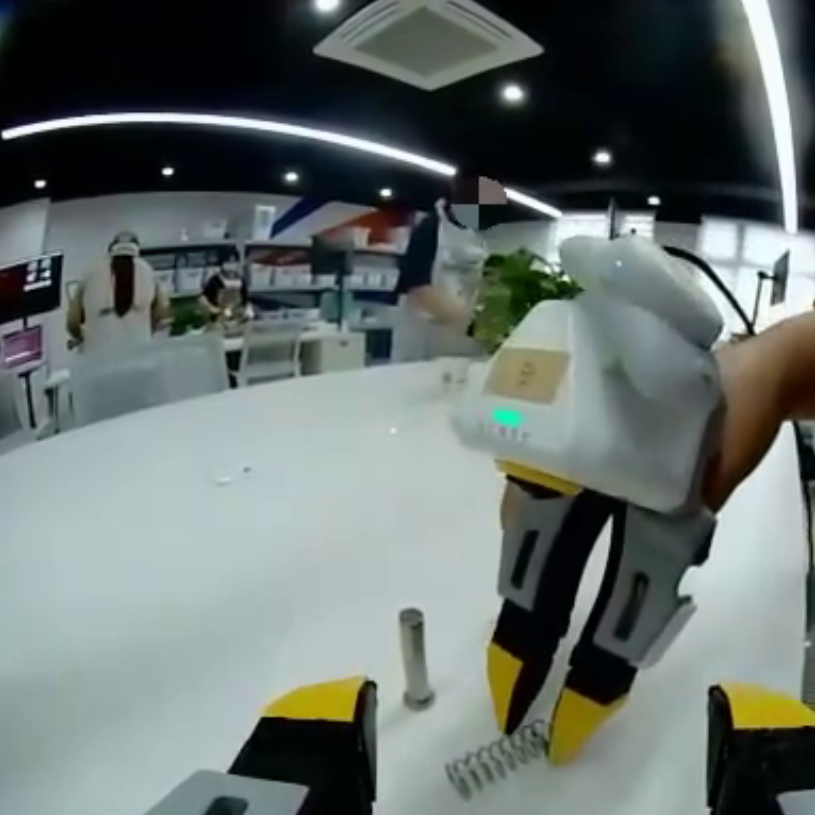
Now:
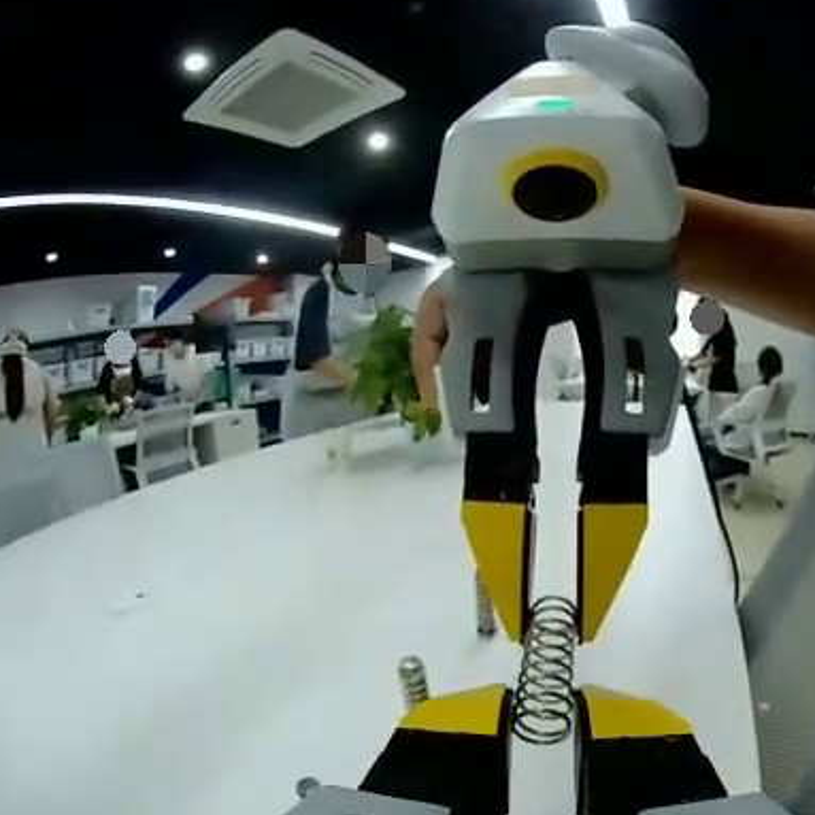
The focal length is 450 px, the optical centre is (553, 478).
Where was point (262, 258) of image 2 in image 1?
[386, 191]
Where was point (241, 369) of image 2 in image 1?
[354, 294]
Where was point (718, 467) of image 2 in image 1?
[811, 467]
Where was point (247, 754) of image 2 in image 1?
[338, 615]
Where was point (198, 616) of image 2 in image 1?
[304, 497]
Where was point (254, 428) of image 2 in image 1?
[361, 351]
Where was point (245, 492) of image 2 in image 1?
[356, 402]
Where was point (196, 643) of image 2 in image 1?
[300, 519]
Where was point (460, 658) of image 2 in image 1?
hidden
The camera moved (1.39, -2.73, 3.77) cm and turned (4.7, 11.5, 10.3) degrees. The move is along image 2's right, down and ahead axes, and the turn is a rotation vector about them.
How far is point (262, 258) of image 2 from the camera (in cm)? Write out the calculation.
Match in image 1: (386, 191)
Lens distortion: too large to triangulate
Depth ≈ 386.9 cm
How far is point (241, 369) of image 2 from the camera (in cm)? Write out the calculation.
Match in image 1: (354, 294)
Lens distortion: too large to triangulate
Depth ≈ 359.2 cm
